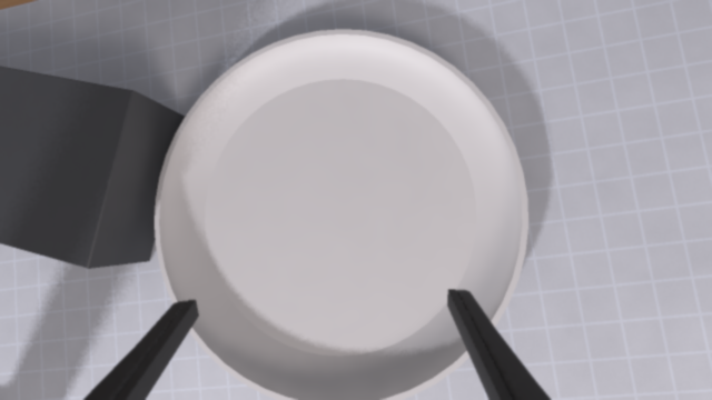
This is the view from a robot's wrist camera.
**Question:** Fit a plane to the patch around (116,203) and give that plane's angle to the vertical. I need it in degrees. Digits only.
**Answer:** 0

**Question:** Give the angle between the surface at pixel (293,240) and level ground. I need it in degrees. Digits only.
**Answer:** 0

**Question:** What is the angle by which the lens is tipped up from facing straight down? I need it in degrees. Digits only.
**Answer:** 10

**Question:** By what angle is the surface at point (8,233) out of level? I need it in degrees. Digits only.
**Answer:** 0

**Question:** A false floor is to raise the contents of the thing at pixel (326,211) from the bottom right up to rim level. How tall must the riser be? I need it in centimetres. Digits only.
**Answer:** 1.8

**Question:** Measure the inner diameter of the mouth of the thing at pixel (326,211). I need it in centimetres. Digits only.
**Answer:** 23.0

